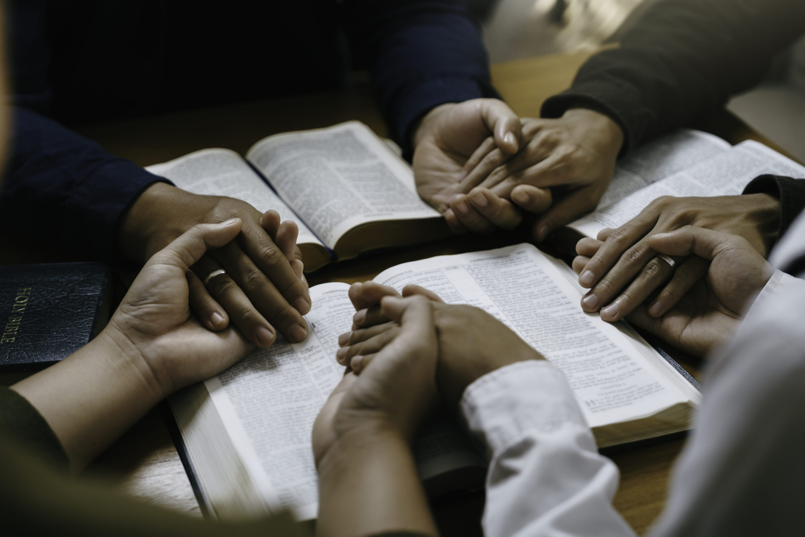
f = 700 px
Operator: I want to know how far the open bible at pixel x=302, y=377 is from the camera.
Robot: 52.1 cm.
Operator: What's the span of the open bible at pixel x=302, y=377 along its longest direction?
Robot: 34.0 cm.
